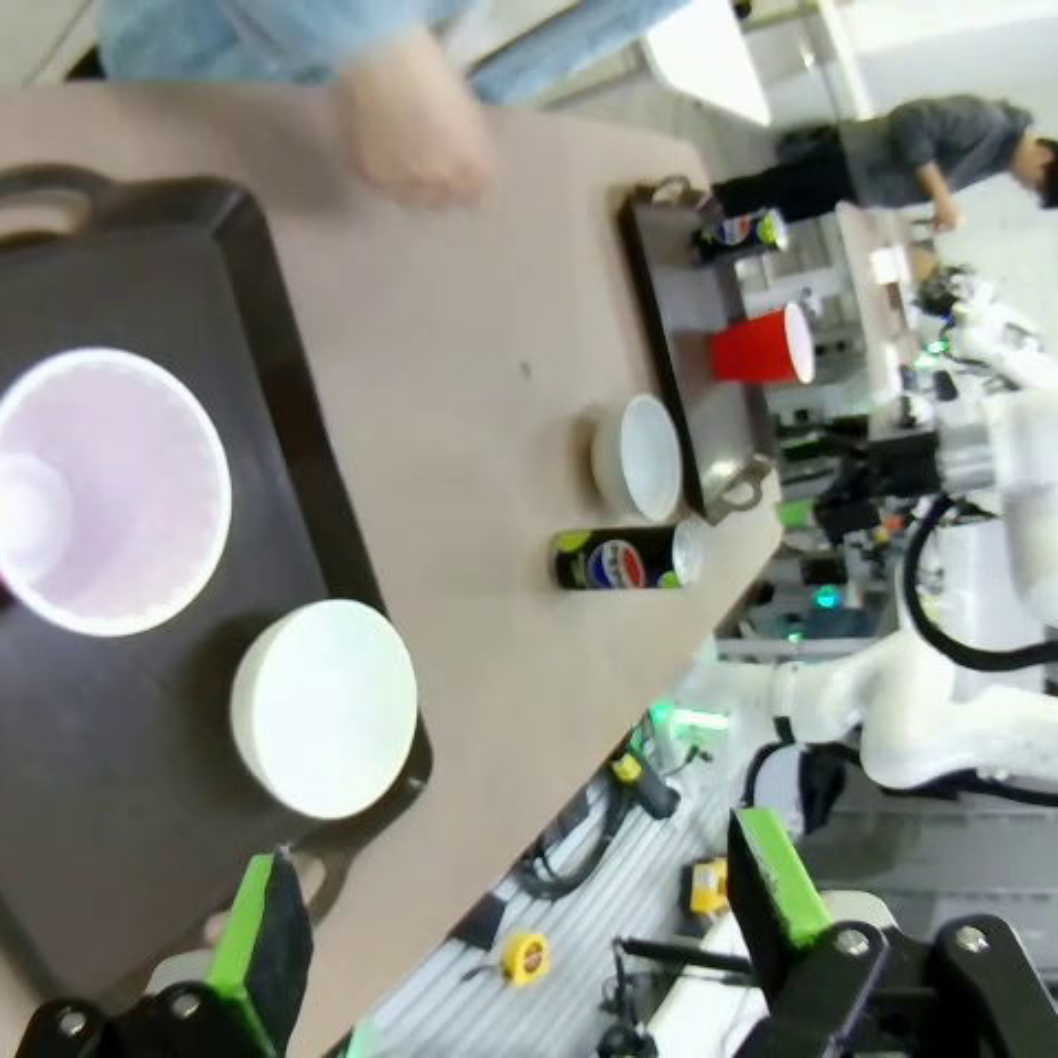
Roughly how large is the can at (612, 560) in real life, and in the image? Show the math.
True span: about 11.9 cm
Edges: (554, 566), (701, 551)
Span in pixels = sqrt((701 - 554)^2 + (566 - 551)^2) = 148 px
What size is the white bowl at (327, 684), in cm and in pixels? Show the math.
True span: about 11.0 cm
Edges: (325, 602), (325, 818)
Span in pixels = 818 - 602 = 216 px
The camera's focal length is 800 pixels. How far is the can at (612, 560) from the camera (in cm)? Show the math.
Distance from the camera = focal length * true span / span in pixels = 800 * 11.9 / 148 = 64.3 cm
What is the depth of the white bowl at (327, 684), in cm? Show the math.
Distance from the camera = focal length * true span / span in pixels = 800 * 11.0 / 216 = 40.7 cm
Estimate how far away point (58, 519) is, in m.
0.330
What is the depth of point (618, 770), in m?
0.956
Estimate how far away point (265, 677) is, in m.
0.359
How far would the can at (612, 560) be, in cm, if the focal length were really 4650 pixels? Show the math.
Distance from the camera = focal length * true span / span in pixels = 4650 * 11.9 / 148 = 373.9 cm
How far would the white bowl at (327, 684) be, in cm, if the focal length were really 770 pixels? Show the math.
Distance from the camera = focal length * true span / span in pixels = 770 * 11.0 / 216 = 39.2 cm
